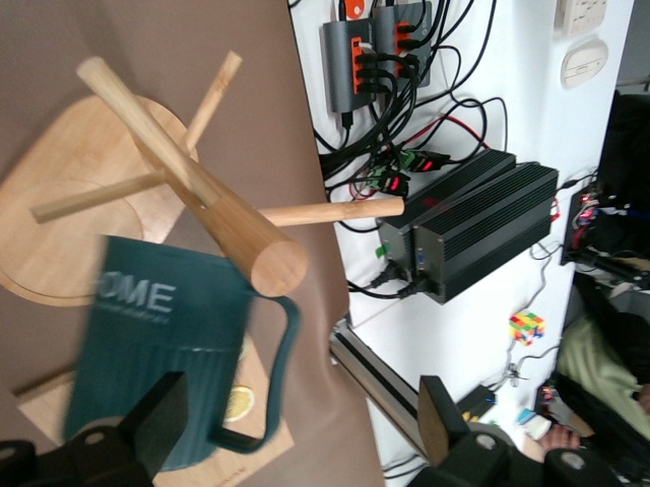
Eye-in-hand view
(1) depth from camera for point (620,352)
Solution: 144.9 centimeters.
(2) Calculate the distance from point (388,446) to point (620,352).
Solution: 110.9 centimeters.
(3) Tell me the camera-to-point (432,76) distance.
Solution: 53.8 centimeters.
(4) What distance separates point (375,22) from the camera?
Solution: 43.7 centimeters.
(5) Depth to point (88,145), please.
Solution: 34.1 centimeters.
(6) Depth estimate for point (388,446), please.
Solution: 87.7 centimeters.
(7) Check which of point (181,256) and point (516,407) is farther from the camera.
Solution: Point (516,407).
